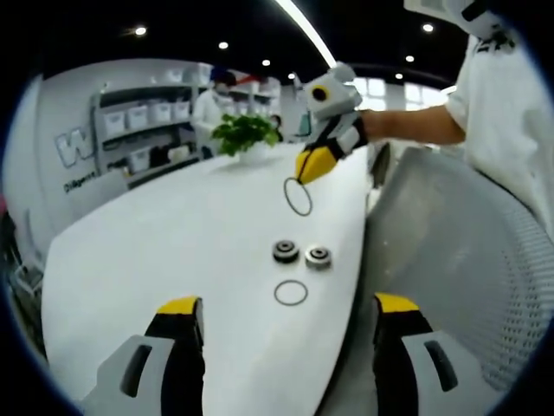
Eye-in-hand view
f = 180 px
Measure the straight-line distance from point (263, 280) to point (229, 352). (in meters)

I'd say 0.120 m.

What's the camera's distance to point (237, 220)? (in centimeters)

Roughly 42.3 cm.

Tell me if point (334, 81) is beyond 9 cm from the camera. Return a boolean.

true

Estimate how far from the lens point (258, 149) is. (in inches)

Somewhere near 36.8 in.

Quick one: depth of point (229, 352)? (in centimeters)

About 15.4 cm.

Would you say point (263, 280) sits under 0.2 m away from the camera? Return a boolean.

false

